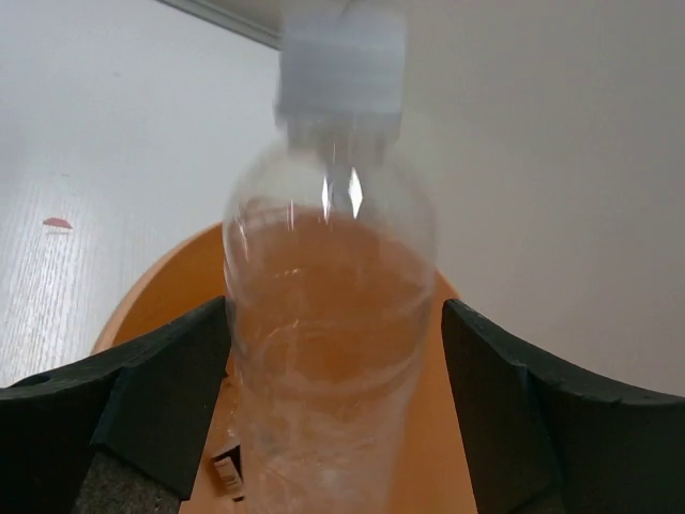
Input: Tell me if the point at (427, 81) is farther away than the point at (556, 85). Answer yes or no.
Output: Yes
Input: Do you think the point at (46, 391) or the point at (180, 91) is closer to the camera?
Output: The point at (46, 391)
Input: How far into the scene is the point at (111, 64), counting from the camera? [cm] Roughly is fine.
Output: About 49 cm
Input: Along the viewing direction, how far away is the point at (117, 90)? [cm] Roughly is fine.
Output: About 48 cm
